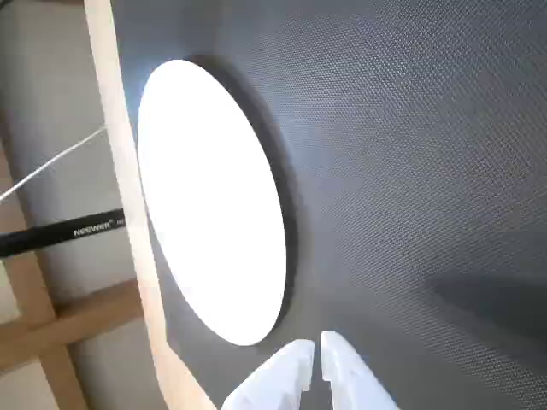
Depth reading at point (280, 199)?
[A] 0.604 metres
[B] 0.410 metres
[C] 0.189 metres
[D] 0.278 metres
C
